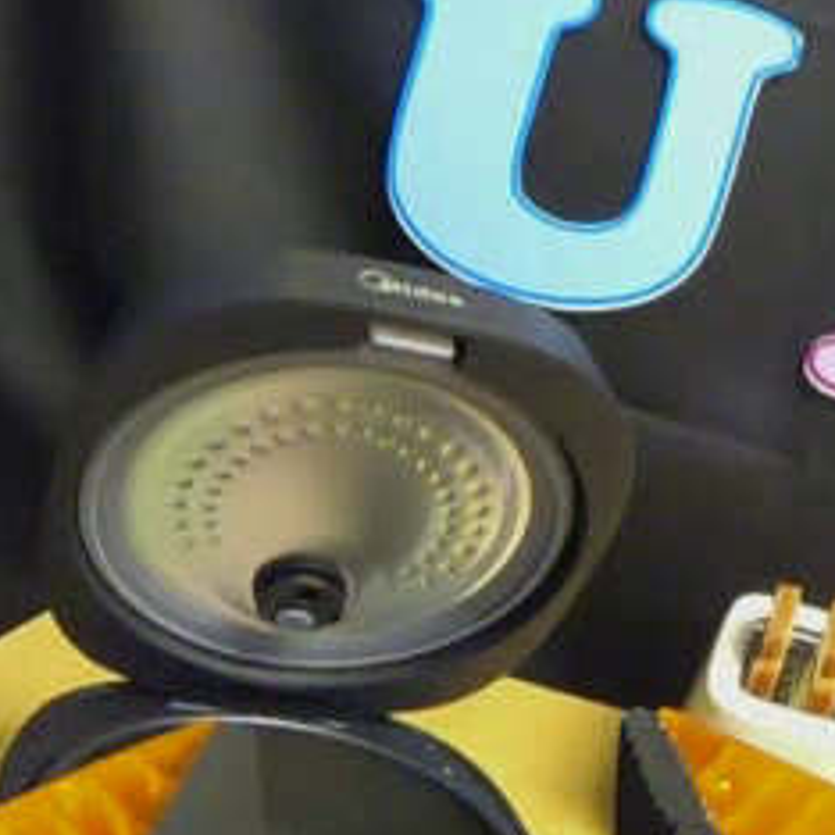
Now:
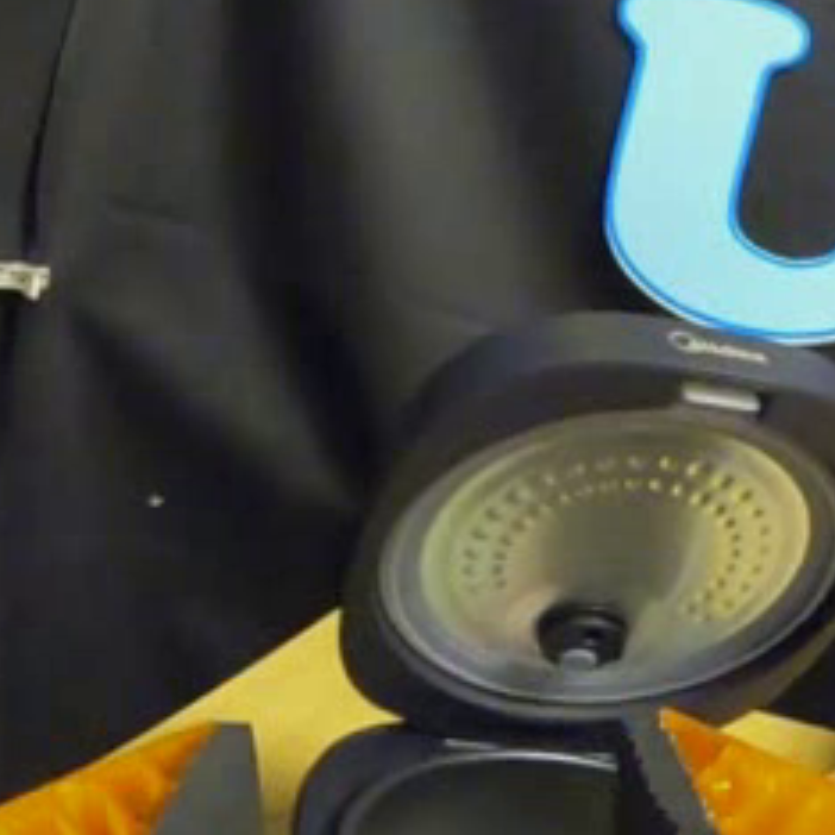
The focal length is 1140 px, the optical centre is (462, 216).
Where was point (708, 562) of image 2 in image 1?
[426, 520]
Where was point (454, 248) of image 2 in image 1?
[233, 204]
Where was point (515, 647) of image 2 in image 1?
[233, 605]
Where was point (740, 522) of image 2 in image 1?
[456, 479]
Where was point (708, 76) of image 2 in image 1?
[495, 35]
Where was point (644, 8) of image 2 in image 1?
out of view
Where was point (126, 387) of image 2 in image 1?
out of view
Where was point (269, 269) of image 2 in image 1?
[50, 225]
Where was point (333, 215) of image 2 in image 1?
[112, 171]
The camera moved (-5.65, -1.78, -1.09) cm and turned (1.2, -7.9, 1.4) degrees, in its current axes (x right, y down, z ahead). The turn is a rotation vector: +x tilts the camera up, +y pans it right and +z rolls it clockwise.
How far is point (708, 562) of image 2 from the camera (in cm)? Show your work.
Match in image 1: (426, 520)
Lens distortion: too large to triangulate
Estimated depth ≈ 47.2 cm
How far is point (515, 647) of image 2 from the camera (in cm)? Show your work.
Match in image 1: (233, 605)
Lens distortion: too large to triangulate
Estimated depth ≈ 48.7 cm
